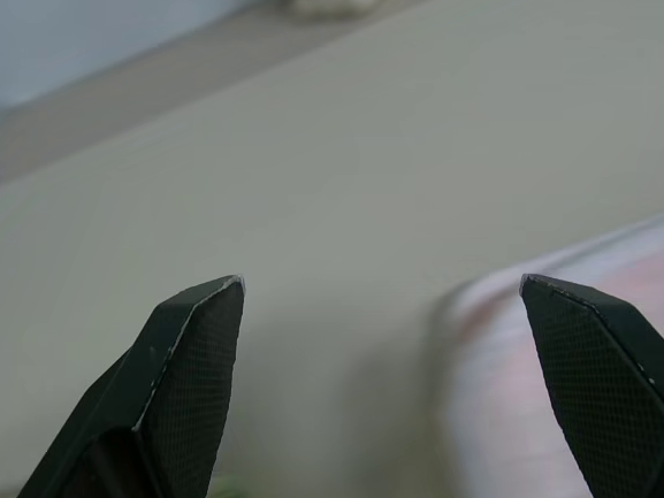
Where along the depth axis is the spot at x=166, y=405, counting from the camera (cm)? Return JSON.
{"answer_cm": 6.3}

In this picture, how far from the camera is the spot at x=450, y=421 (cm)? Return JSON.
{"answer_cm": 14.6}

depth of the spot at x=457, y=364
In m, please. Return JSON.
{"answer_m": 0.160}

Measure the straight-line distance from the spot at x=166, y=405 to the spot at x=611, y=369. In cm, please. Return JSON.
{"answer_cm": 6.7}

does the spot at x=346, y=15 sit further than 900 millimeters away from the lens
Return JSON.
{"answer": false}

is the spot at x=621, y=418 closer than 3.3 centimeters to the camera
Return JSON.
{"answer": false}

